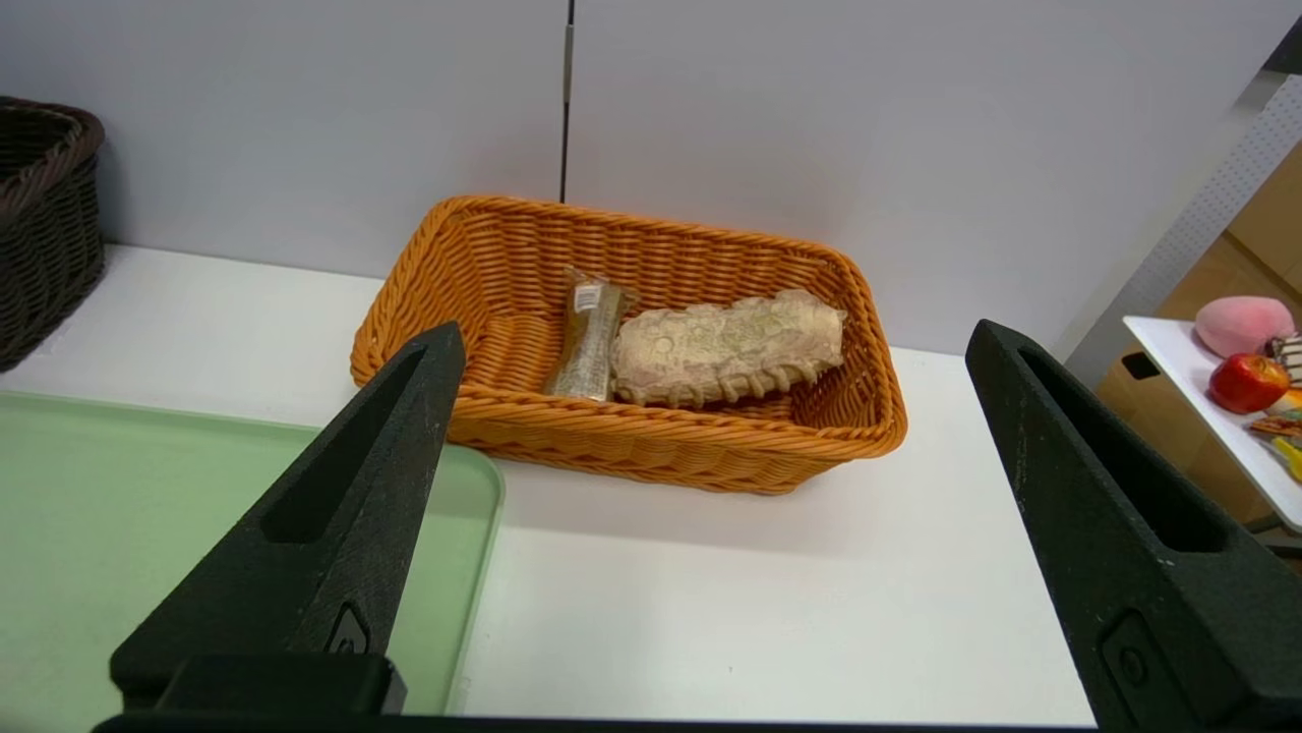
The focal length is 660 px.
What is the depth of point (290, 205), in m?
0.48
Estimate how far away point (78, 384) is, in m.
0.41
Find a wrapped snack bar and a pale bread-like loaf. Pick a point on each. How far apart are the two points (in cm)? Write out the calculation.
Wrapped snack bar: at (587, 341), depth ≈ 41.4 cm
Pale bread-like loaf: at (726, 346), depth ≈ 41.6 cm
Gap across the image ≈ 8.7 cm
Depth gap = 41.6 - 41.4 = 0.2 cm
Distance = sqrt(gap across the image^2 + depth gap^2) = sqrt(8.7^2 + 0.2^2) = 8.7 cm
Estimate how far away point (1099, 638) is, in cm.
8.7
